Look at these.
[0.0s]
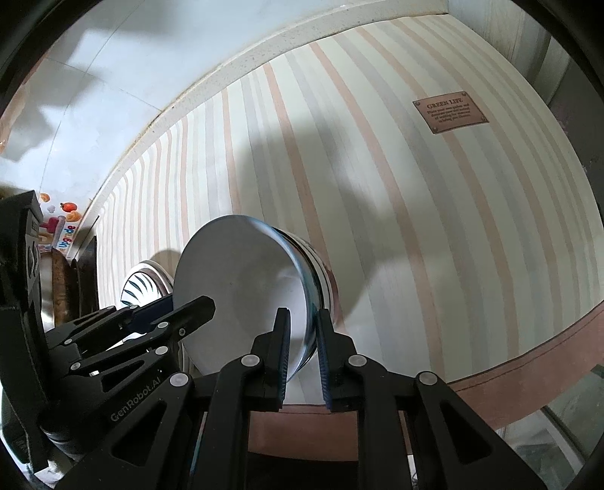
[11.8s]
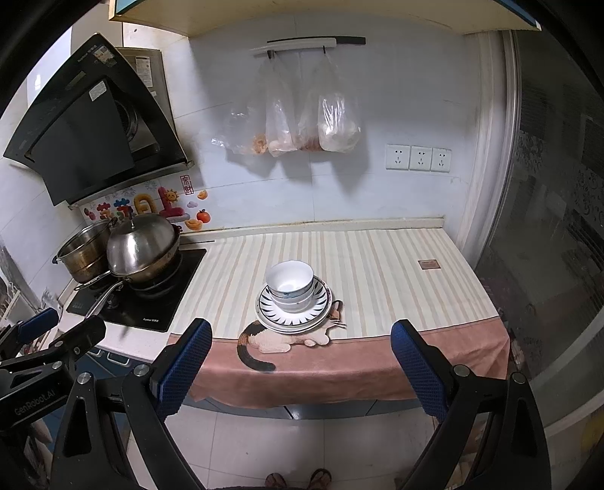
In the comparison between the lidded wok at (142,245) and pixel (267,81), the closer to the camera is pixel (267,81).
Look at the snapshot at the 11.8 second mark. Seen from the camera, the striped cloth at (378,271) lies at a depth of 710 millimetres.
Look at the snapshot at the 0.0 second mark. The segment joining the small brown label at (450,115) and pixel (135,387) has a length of 317 millimetres.
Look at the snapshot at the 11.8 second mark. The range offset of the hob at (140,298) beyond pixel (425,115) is 96 millimetres.
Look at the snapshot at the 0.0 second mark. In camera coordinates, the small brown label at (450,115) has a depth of 173 millimetres.
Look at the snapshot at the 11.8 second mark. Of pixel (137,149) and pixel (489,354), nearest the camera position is pixel (489,354).
